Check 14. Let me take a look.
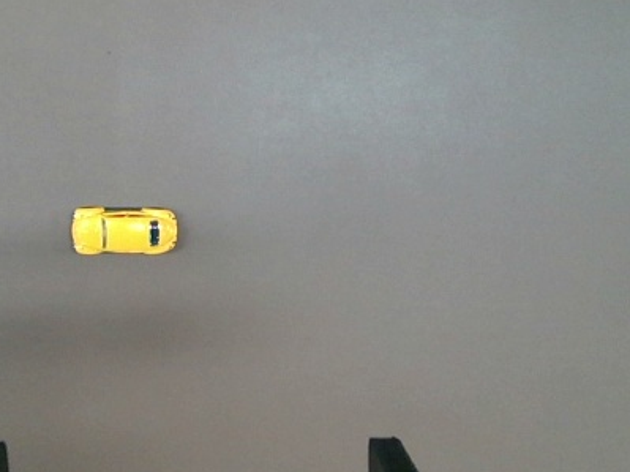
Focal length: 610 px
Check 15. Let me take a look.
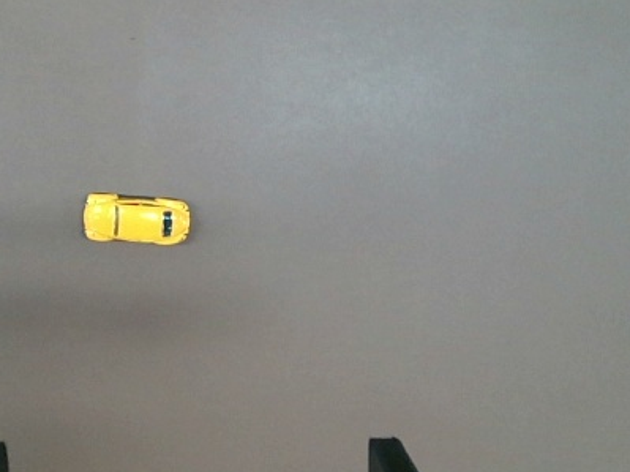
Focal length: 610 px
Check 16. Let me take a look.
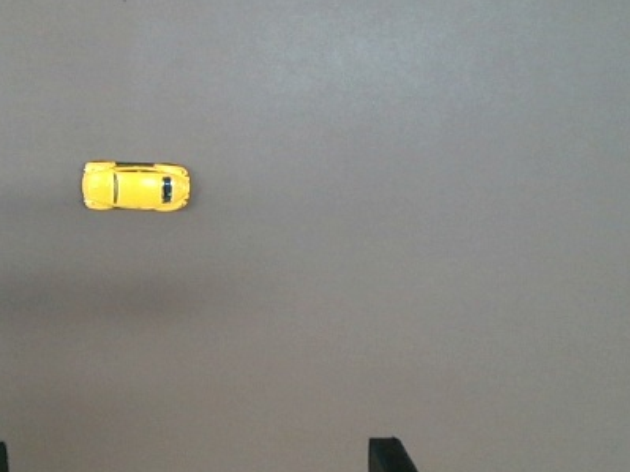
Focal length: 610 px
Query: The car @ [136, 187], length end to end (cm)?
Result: About 10 cm, I think.
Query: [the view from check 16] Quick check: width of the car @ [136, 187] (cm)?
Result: Something like 4 cm.
